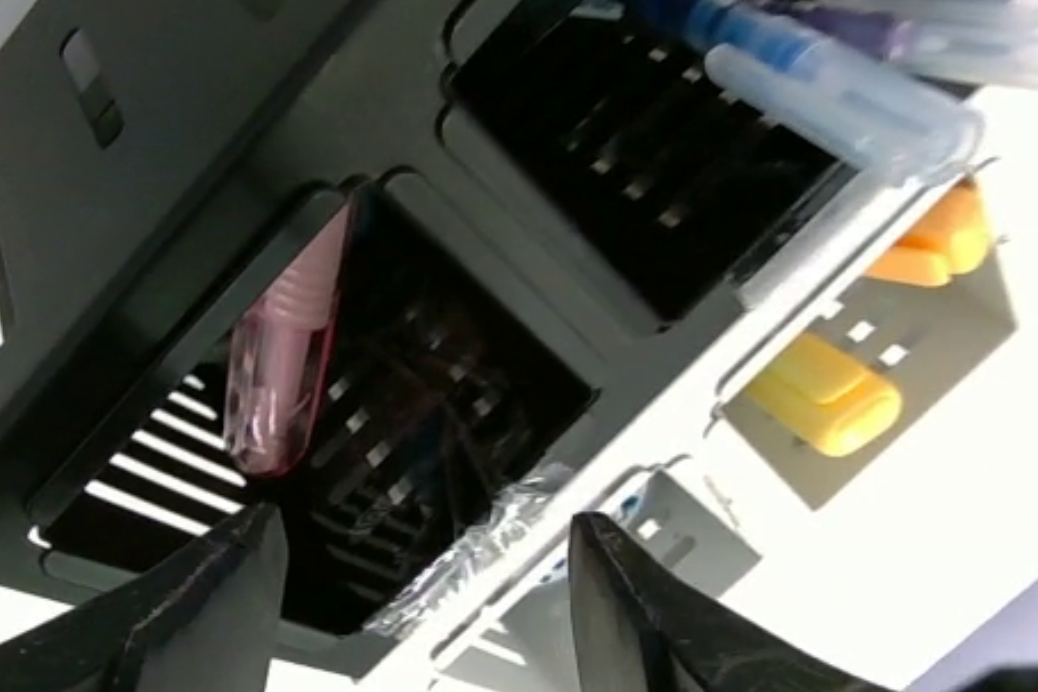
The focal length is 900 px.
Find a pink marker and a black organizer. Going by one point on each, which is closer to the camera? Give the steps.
Pink marker: pixel (281, 339), depth: about 20.1 cm
Black organizer: pixel (261, 53), depth: about 11.9 cm
Comparison: 11.9 < 20.1
Closer: black organizer
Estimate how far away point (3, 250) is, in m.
0.15
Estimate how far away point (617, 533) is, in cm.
12.6
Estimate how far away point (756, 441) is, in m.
0.25
